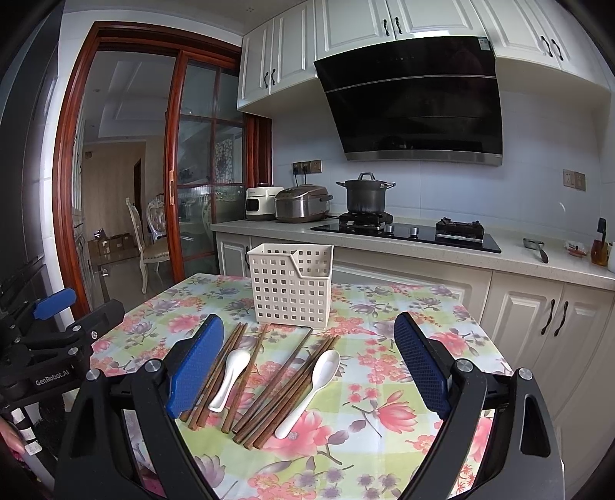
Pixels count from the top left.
Prompt: How wide must the gripper open to fit around the cream perforated basket near (291, 276)? Reply in plain English.
Response: The cream perforated basket near (291, 276) measures 0.145 metres across.

Prompt: Which of the chopstick near (231, 412) or the cream perforated basket near (291, 276) is the shorter distance from the camera? Reply in plain English.
Response: Of the chopstick near (231, 412) and the cream perforated basket near (291, 276), the one in front from the camera's view is the chopstick.

Prompt: Please identify which of the pot near (364, 193) and the white spoon near (325, 369) is nearest the camera. Reply in plain English.
Response: Weighing the pot near (364, 193) against the white spoon near (325, 369) for camera distance, the nearer is the white spoon.

